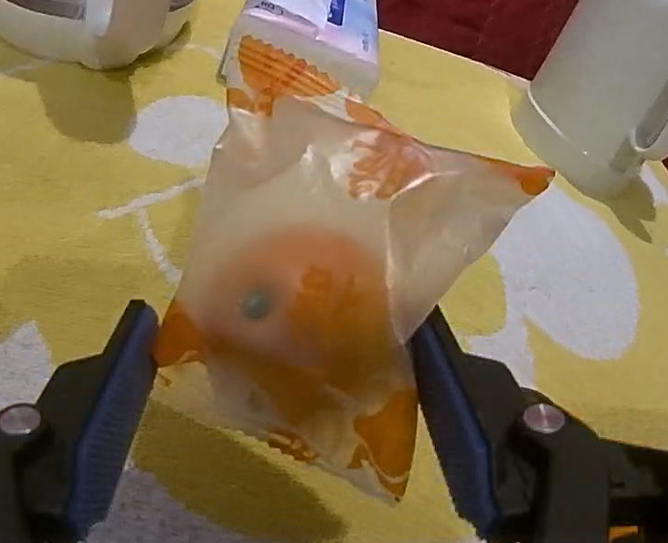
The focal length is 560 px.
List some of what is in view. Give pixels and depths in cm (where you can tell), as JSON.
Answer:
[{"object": "tissue pack", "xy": [306, 11], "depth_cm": 31.7}, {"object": "white flask", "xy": [635, 57], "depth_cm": 34.9}, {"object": "clear orange-printed bag", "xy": [343, 194]}]

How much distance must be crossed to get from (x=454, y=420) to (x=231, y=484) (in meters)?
0.11

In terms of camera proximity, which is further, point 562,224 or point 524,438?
point 562,224

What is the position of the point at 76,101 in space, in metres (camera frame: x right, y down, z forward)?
(-0.133, -0.084, 0.258)

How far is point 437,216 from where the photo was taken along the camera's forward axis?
0.10 metres

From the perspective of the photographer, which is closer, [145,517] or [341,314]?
[341,314]

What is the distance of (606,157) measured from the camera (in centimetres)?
40.1

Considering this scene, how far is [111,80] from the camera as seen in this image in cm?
27.9

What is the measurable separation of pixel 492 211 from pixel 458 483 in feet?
0.16

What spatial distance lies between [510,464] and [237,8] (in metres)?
0.40

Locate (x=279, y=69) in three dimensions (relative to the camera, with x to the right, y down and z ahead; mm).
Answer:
(-12, -45, 119)

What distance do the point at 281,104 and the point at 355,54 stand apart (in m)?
0.22

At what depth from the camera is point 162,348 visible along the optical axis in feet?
0.35

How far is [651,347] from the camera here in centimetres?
31.0

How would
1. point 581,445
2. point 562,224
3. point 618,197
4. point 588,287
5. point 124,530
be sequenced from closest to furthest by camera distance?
point 581,445, point 124,530, point 588,287, point 562,224, point 618,197

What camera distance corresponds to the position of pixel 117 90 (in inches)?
10.89

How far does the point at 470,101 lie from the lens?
0.44 meters

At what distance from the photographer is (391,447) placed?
0.356ft
